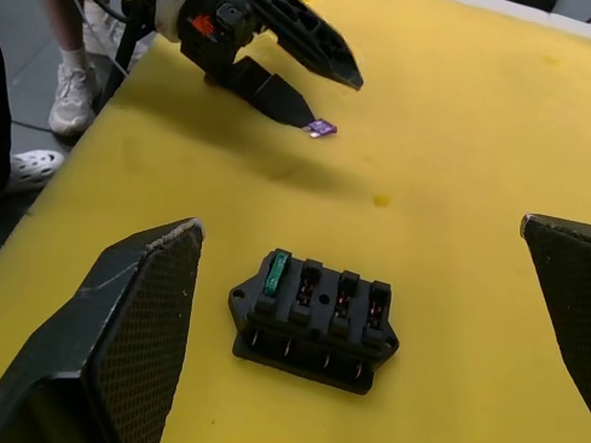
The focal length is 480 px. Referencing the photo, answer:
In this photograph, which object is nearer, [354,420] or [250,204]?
[354,420]

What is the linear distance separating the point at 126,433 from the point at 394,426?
167mm

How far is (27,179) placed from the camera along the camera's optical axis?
3.606 ft

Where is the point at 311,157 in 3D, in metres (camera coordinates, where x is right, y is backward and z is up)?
(0.011, -0.305, 0.042)

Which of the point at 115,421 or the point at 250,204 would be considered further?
the point at 250,204

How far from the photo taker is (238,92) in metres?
0.33

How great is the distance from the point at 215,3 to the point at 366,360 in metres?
0.20

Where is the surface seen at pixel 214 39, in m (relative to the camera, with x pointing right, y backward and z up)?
(-0.048, -0.277, 0.108)

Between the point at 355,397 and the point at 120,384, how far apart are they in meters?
0.17

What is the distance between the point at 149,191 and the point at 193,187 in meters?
0.02

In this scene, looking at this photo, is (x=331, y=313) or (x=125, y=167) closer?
(x=331, y=313)

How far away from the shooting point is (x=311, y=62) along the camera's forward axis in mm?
268

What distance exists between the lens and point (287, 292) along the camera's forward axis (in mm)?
213

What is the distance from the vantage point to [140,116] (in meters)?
0.30

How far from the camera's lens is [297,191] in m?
0.28

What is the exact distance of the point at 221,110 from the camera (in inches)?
12.61

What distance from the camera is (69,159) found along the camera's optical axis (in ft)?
0.90

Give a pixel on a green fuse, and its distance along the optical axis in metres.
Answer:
[280, 264], 0.210 metres
